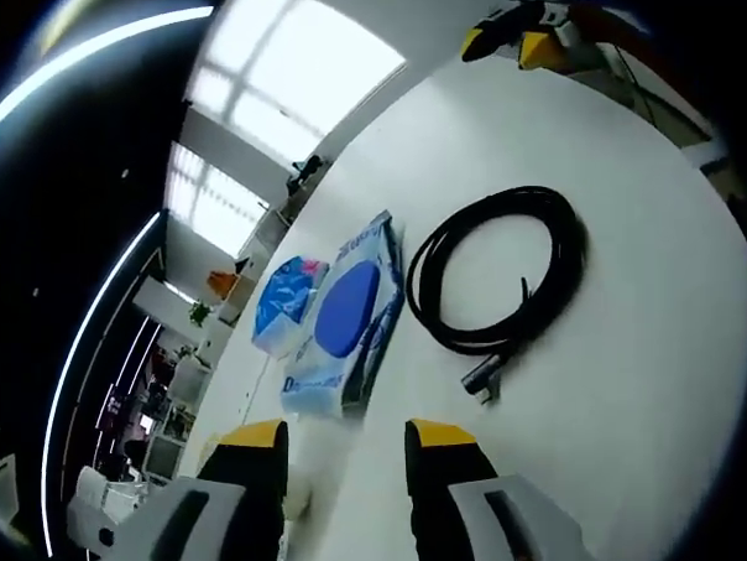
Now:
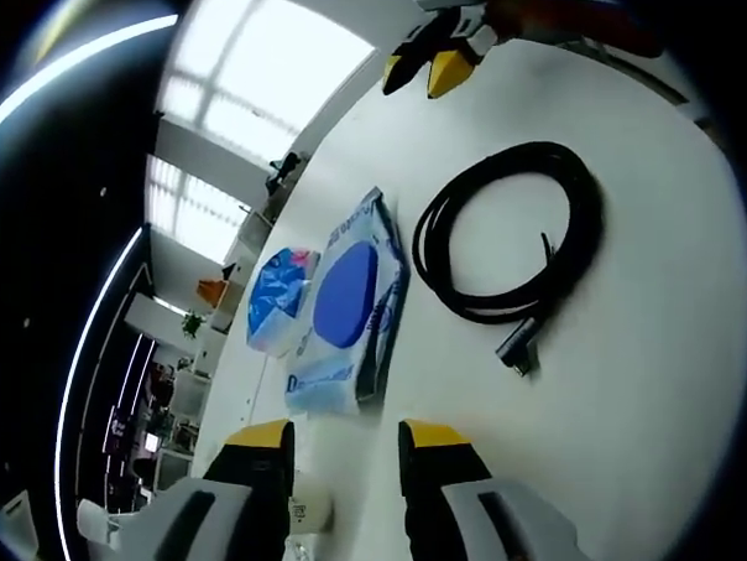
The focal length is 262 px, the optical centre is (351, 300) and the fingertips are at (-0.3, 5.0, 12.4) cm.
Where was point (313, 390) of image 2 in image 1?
[306, 393]
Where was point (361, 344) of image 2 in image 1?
[353, 357]
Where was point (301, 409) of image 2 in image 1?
[293, 409]
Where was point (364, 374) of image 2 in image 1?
[352, 384]
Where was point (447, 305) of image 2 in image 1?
[431, 333]
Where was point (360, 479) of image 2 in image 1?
[339, 476]
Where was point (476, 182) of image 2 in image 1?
[475, 219]
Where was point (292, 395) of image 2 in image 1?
[287, 395]
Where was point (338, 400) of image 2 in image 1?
[326, 404]
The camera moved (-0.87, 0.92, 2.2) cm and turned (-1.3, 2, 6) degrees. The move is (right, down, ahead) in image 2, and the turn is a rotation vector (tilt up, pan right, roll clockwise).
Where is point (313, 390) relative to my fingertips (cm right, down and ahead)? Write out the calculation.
Same point in image 1: (306, 393)
Lens distortion: small
With the camera's turn undone = (306, 393) rotated by (1.3, -2, -6) degrees = (307, 392)
Parallax in x = 307 - 313 = -6 px, too small to triangulate
Depth ≈ 20.5 cm
Right of the camera ≈ -3.1 cm
Down from the camera ≈ 7.4 cm
From the fingertips = (right, down, depth) - fingertips = (-3.1, 7.4, 20.5) - (-0.3, 5.0, 12.4) = (-2.8, 2.4, 8.1) cm
Would the fingertips close on that exact spot? no
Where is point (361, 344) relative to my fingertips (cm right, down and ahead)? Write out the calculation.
Same point in image 1: (353, 357)
Lens distortion: small
With the camera's turn undone = (353, 357) rotated by (1.3, -2, -6) degrees = (349, 351)
Parallax in x = 349 - 361 = -12 px
Pixels from centre = 349 - 351 = -2 px
Depth = (focal length × move right - pixels from centre × move ahead) / parallax = (262 × (-0.87) - (-2) × 2.2) / (-12) = (-227.94 - (-4.4)) / (-12) = -223.54 / (-12) = 18.6 cm
Right of the camera = (x - centre x) × depth / focal length = (361 - 351) × 18.6 / 262 = 0.7 cm
Down from the camera = (y - centre y) × depth / focal length = (344 - 300) × 18.6 / 262 = 3.1 cm
From the fingertips = (right, down, depth) - fingertips = (0.7, 3.1, 18.6) - (-0.3, 5.0, 12.4) = (1.0, -1.9, 6.2) cm
Would the fingertips close on that exact spot? no
